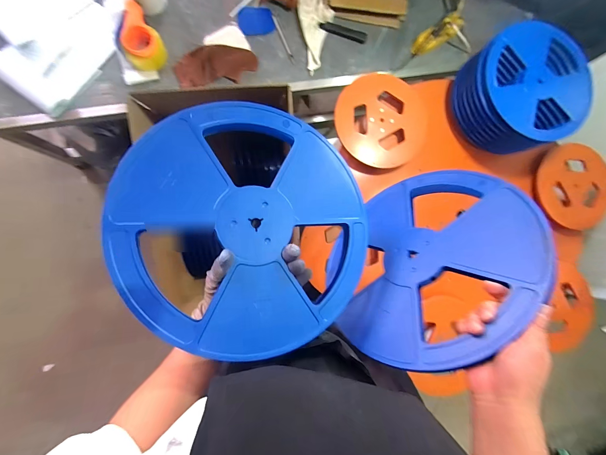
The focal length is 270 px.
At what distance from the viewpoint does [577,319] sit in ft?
2.788

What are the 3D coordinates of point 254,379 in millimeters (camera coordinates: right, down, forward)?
(-46, 143, 256)

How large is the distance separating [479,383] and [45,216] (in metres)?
1.741

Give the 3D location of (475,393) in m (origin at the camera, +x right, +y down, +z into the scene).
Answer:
(0.187, 0.179, 0.294)

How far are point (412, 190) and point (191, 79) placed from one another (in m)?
0.706

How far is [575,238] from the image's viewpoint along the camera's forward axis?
867 millimetres

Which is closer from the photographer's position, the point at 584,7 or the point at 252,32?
the point at 252,32

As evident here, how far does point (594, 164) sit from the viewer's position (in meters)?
0.870

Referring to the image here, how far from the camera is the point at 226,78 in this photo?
2.618ft

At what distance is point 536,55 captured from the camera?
728mm

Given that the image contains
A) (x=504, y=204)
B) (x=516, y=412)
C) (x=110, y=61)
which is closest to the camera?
(x=516, y=412)

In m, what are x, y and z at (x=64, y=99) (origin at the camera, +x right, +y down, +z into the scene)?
(-0.660, -0.354, 0.751)

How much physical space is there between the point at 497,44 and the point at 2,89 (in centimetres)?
136.2

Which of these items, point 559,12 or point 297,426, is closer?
point 297,426

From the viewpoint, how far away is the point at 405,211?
0.479m

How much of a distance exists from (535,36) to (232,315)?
106.3cm

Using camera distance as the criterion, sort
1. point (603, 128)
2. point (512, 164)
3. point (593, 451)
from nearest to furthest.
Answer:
1. point (512, 164)
2. point (603, 128)
3. point (593, 451)

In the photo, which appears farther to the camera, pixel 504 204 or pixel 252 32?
pixel 252 32

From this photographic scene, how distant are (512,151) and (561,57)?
262 millimetres

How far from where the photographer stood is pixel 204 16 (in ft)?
2.684

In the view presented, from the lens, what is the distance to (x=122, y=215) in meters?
0.300

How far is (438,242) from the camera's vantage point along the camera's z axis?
0.413 meters

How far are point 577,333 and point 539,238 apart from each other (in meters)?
0.870
